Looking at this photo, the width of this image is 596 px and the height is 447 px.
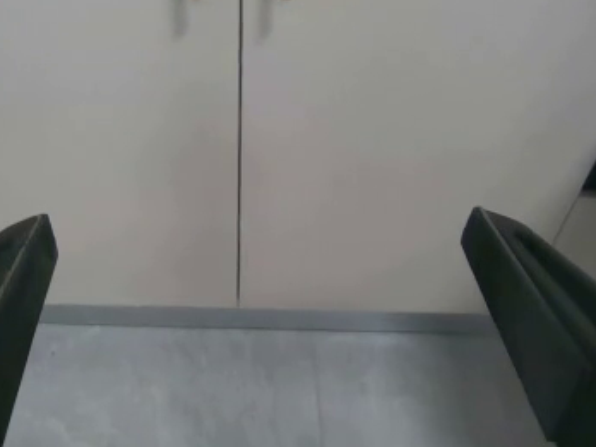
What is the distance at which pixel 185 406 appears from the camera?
0.831 m

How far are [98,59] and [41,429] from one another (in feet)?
1.802

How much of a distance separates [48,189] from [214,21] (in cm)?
28.9

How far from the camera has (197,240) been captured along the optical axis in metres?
0.730

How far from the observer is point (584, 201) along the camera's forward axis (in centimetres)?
73.4

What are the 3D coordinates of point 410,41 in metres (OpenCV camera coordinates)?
(0.106, -0.175, 0.572)

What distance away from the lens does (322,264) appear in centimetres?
78.1

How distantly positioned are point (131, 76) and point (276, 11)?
16.0 cm

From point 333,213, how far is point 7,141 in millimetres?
394

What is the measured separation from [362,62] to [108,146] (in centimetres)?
28.7

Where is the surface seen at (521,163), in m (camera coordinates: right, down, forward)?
(0.252, -0.067, 0.685)

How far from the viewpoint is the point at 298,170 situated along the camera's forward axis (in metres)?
0.665

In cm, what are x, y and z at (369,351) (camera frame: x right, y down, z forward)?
(11.4, 21.2, 93.5)

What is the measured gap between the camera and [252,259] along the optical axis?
762 millimetres

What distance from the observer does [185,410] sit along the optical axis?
2.711 ft

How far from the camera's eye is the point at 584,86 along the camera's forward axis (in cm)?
62.5

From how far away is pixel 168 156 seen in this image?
24.98 inches

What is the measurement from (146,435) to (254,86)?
0.527m

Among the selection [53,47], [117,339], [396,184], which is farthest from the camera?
[117,339]

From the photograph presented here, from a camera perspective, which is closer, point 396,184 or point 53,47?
point 53,47

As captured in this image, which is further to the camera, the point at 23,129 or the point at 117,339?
the point at 117,339

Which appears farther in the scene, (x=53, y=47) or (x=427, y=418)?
(x=427, y=418)

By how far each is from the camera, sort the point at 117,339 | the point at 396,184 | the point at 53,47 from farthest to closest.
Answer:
the point at 117,339 → the point at 396,184 → the point at 53,47
